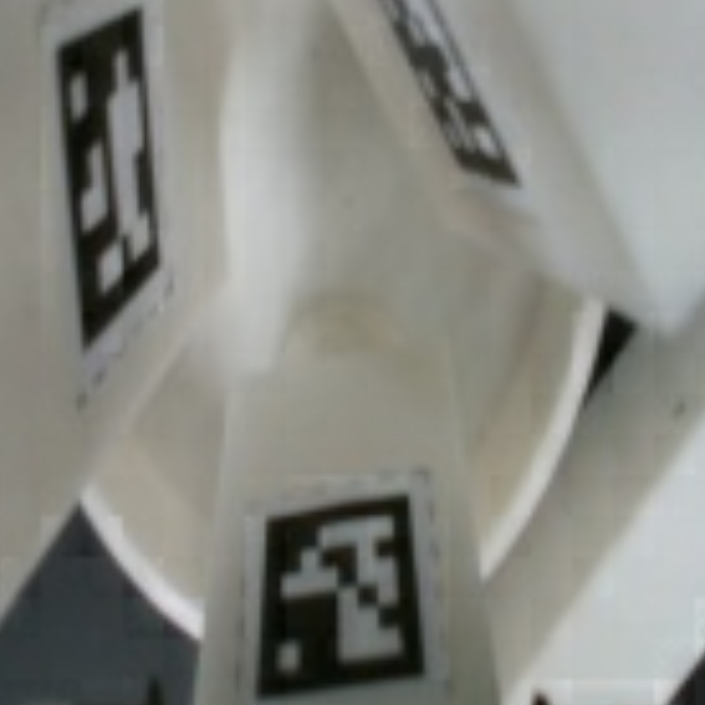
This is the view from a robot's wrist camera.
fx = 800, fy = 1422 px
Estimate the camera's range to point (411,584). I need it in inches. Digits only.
3.2
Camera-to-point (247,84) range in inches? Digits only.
5.9
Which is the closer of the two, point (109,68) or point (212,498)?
point (109,68)
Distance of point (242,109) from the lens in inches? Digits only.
5.9
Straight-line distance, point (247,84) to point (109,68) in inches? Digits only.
2.1
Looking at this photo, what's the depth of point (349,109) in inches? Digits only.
6.0
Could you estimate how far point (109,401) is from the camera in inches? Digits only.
4.0
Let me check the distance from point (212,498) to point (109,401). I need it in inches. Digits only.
2.4
